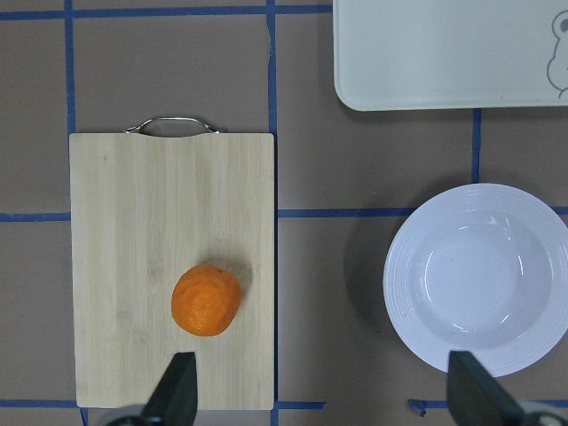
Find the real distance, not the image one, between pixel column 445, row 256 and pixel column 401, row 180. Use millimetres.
104

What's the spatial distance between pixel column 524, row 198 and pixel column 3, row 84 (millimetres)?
620

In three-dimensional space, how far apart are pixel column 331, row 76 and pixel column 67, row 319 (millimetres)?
436

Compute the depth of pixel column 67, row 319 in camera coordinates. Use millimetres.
507

